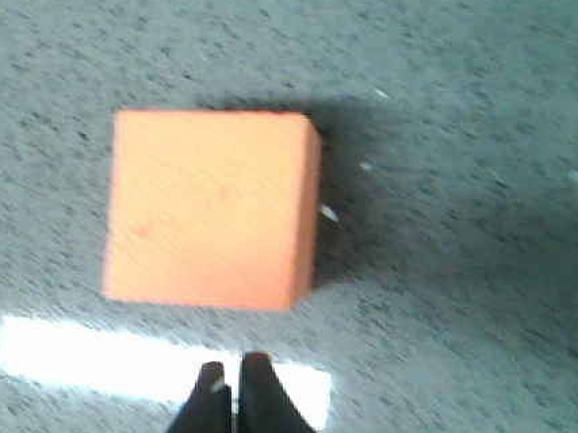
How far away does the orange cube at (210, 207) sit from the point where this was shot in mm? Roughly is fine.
200
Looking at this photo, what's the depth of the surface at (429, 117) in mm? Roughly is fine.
256
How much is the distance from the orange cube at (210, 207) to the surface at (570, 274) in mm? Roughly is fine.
134
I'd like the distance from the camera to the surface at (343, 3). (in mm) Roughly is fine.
261
